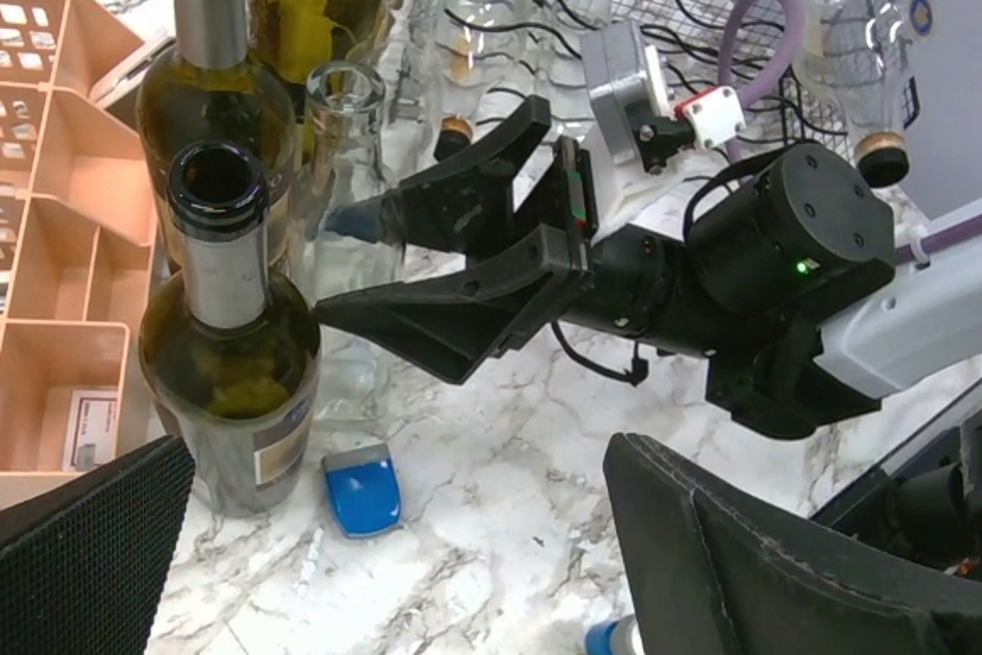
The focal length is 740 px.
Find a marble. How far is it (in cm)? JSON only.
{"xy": [388, 643], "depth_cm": 43.9}
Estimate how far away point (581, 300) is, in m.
0.343
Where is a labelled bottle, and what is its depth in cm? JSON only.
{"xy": [229, 344], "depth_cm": 26.9}
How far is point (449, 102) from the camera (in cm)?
60.6
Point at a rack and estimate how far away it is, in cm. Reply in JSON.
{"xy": [24, 203], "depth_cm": 41.8}
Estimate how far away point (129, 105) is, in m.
0.503
